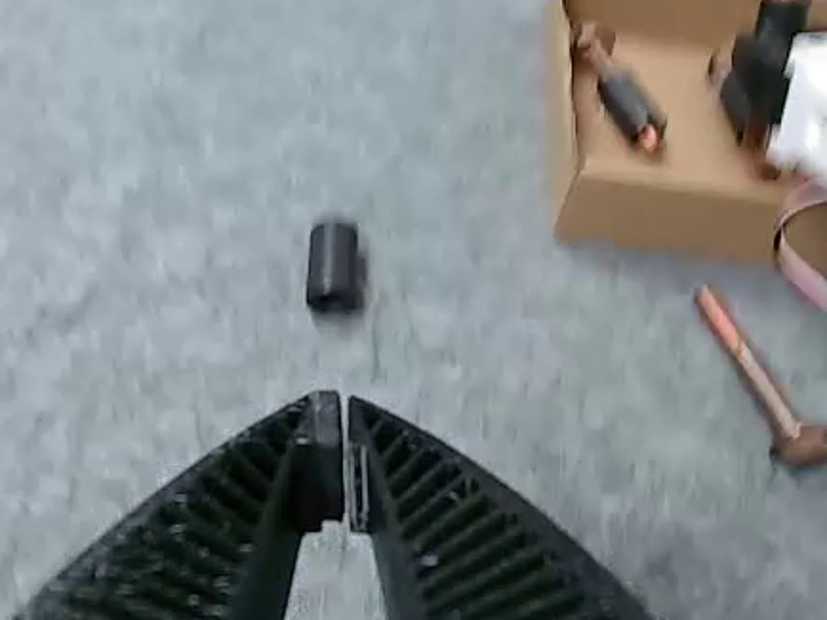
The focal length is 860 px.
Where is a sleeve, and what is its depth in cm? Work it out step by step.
Pixel: (332, 264)
Edges: (337, 218), (337, 313)
Apparent size = 313 - 218 = 95 px
Physical size ≈ 3.5 cm
Depth = focal length · physical size / apparent size = 860 · 3.5 / 95 = 31.7 cm
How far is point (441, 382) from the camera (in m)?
0.30
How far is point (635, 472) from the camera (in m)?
0.28
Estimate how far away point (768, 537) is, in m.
0.27
